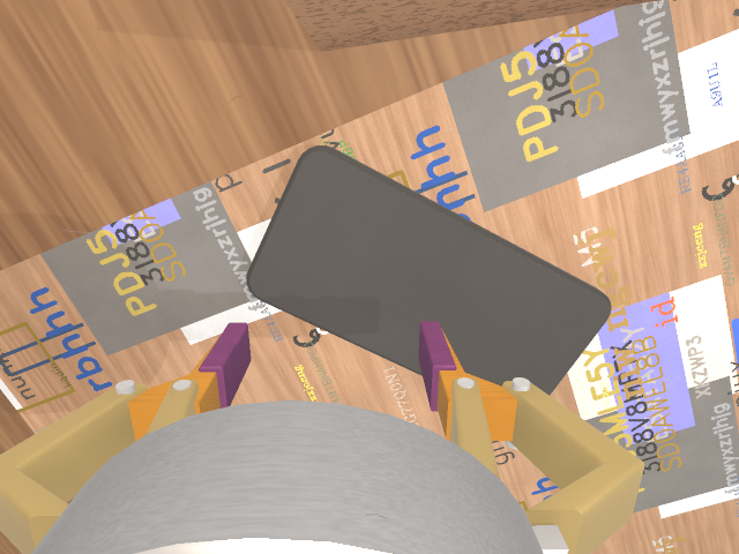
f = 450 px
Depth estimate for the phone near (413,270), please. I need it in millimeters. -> 184 millimeters
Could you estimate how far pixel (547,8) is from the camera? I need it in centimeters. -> 14 centimeters
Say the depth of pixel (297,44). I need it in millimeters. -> 165 millimeters
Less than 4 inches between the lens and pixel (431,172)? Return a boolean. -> false
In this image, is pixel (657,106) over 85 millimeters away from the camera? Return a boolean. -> true
